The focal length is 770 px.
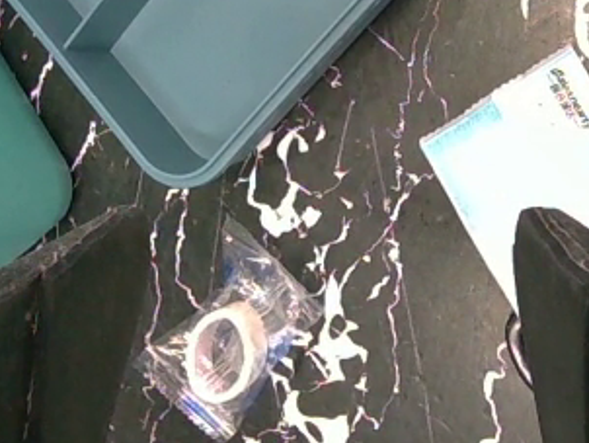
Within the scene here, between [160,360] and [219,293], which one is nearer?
[219,293]

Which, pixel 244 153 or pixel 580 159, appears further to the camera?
pixel 244 153

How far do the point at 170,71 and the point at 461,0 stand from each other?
4.59 inches

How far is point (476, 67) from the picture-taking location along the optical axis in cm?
24.7

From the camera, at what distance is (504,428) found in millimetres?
266

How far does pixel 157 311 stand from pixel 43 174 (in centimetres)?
7.1

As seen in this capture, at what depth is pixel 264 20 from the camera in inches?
10.88

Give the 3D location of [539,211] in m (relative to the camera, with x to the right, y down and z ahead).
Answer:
(0.044, -0.002, 0.134)

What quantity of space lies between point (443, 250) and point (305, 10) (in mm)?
97

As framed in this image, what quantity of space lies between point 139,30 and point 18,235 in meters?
0.092

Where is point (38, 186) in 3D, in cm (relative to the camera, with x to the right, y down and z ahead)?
(-10.0, -1.5, 31.3)

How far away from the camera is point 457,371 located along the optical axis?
0.270 m

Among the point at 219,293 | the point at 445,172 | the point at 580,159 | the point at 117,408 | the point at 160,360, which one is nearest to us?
the point at 580,159

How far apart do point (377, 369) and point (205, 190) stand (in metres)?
0.094

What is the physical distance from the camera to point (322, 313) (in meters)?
0.289

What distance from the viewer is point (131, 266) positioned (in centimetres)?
14.1

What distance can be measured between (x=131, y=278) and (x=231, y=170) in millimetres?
158

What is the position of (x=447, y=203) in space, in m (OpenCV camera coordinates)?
(0.052, -0.006, 0.260)

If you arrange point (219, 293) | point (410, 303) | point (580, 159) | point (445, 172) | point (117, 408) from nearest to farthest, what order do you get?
point (580, 159) < point (445, 172) < point (410, 303) < point (219, 293) < point (117, 408)

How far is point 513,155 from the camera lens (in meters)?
0.240

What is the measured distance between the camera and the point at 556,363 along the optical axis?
0.118 metres

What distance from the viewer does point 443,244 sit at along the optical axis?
0.865ft

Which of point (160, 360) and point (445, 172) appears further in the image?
point (160, 360)
